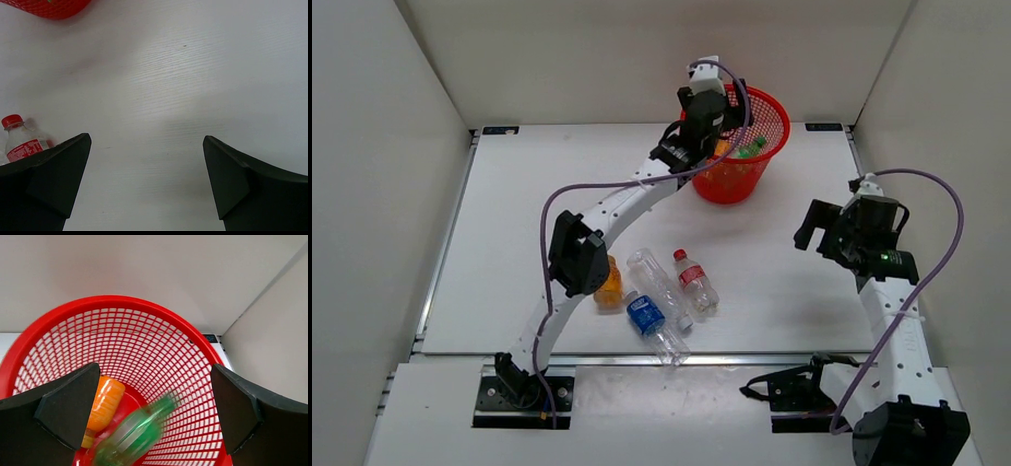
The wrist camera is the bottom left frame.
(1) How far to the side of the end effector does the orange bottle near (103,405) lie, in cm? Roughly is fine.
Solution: Around 10 centimeters to the left.
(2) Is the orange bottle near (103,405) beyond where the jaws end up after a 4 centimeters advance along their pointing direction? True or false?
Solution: True.
